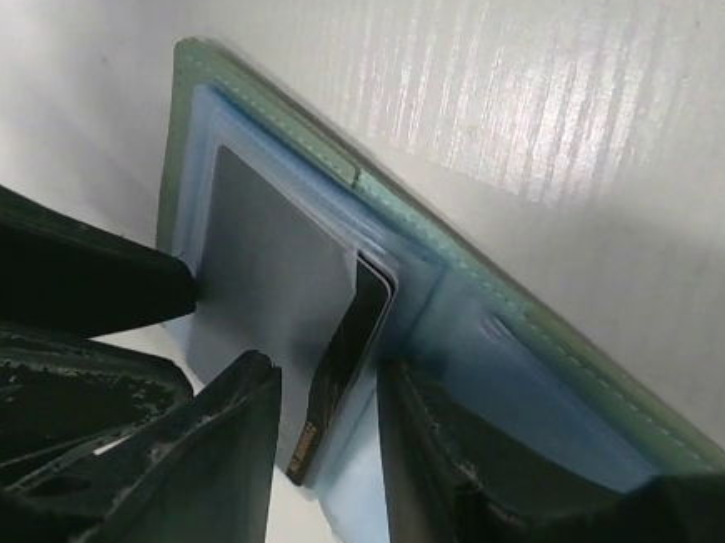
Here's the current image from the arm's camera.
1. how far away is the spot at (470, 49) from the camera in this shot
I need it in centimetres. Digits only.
11
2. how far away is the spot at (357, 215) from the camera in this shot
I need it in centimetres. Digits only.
14
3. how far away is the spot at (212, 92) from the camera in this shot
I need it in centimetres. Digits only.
15
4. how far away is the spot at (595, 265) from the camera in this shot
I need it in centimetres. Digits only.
11
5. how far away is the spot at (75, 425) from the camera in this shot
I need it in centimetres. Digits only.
14
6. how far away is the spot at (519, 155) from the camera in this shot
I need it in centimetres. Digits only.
11
